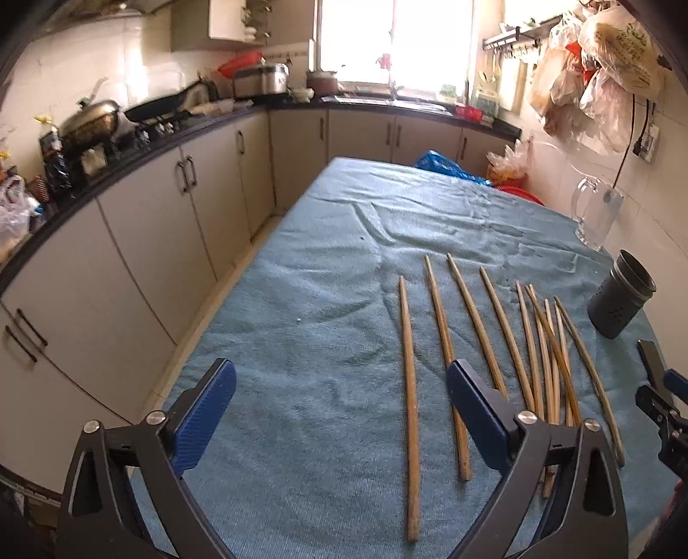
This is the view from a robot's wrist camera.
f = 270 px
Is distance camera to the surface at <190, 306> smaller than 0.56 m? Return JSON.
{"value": false}
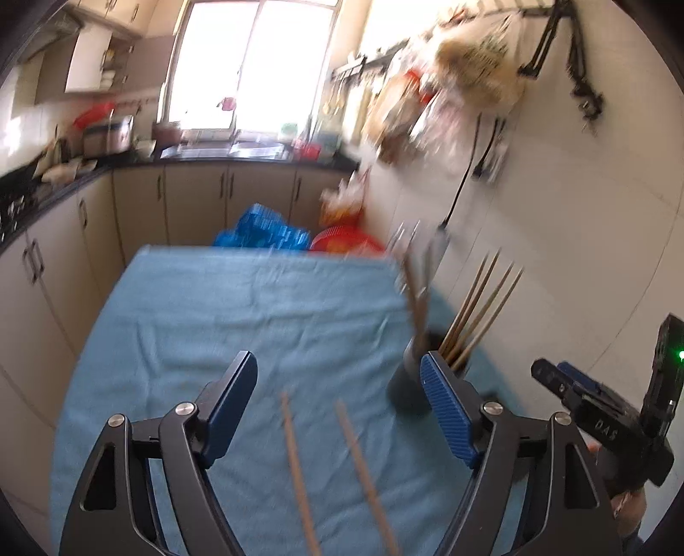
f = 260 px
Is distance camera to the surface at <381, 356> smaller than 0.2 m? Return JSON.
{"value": false}
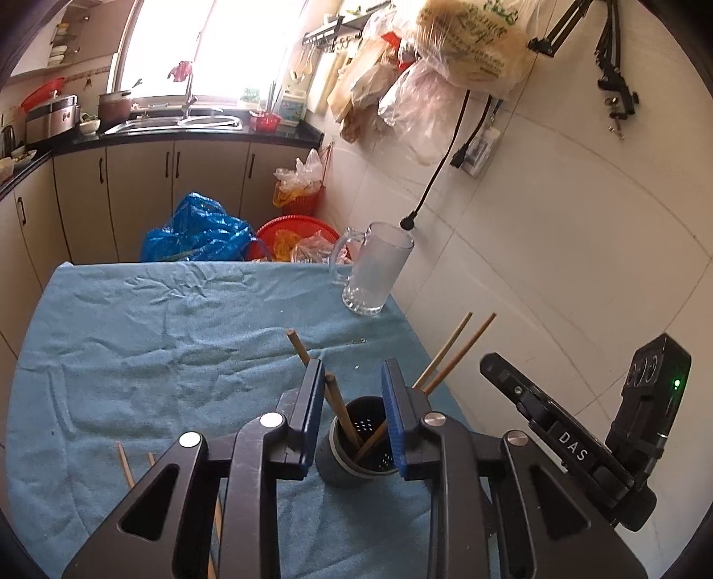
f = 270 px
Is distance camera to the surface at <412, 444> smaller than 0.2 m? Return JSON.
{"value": true}
